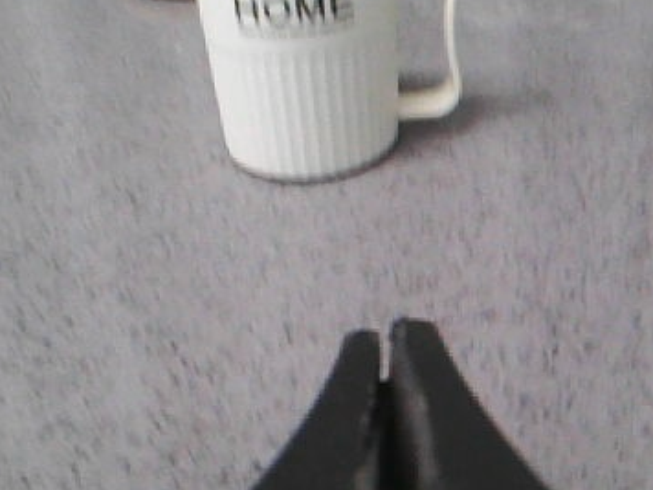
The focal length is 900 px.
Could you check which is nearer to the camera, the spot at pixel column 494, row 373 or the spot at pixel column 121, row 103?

The spot at pixel column 494, row 373.

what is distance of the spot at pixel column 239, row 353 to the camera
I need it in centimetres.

About 28.9 cm.

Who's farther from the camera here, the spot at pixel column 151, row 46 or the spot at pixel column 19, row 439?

The spot at pixel column 151, row 46.

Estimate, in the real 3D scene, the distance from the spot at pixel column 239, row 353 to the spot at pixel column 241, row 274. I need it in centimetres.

About 4.3 cm.

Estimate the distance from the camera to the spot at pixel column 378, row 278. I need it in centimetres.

About 31.4 cm.

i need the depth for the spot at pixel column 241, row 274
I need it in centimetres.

About 32.4 cm.

